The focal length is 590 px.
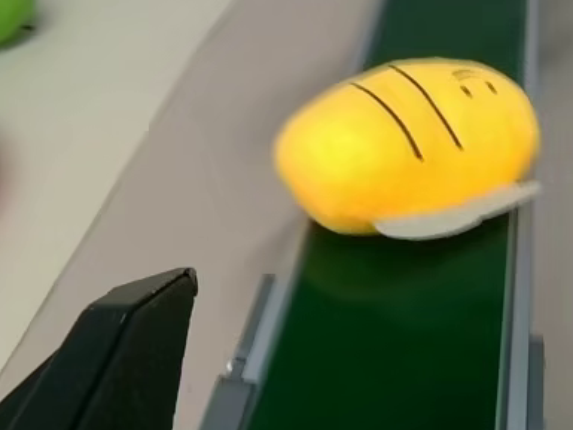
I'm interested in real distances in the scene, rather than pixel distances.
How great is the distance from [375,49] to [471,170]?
12.0 cm

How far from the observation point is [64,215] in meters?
0.358

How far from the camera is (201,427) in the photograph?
178 mm

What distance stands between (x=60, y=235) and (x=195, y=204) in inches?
3.09

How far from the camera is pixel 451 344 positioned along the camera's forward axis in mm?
185

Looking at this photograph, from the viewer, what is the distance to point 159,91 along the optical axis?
42.7 centimetres

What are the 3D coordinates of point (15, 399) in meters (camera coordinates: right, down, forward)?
(-0.030, 0.020, 0.066)

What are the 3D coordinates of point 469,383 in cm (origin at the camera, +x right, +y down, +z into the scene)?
(5.7, 5.2, 17.6)

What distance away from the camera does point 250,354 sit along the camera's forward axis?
19.5 centimetres

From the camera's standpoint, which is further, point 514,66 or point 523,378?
point 514,66

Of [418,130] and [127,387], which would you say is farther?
[418,130]

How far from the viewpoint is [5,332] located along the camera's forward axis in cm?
30.8

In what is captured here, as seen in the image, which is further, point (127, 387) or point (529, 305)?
point (529, 305)

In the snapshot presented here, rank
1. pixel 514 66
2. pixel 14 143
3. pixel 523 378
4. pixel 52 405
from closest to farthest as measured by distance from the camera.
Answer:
1. pixel 52 405
2. pixel 523 378
3. pixel 514 66
4. pixel 14 143

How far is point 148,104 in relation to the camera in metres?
0.419

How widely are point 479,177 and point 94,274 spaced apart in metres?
0.213

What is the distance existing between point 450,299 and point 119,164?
9.93 inches

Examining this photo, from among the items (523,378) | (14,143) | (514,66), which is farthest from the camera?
(14,143)

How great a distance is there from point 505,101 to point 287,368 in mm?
127

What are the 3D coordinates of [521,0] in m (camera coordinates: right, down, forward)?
(0.131, -0.120, 0.325)

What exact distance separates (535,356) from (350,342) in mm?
60

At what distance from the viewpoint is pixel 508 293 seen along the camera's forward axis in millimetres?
195

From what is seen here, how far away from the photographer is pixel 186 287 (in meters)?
0.100
